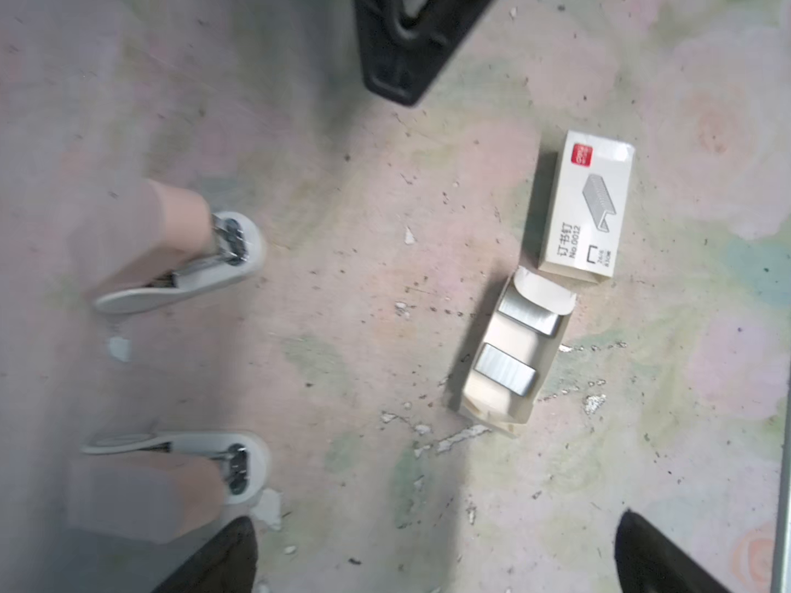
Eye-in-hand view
- Sliding the cream cardboard tray at (518, 348) straight sideways out of the frame, which way is the shorter trip, right or left?
(A) left
(B) right
- (B)
- If the cream cardboard tray at (518, 348) slid sideways at a constant speed, which way, left or right, would get it out of the photo sooner?
(A) right
(B) left
- (A)
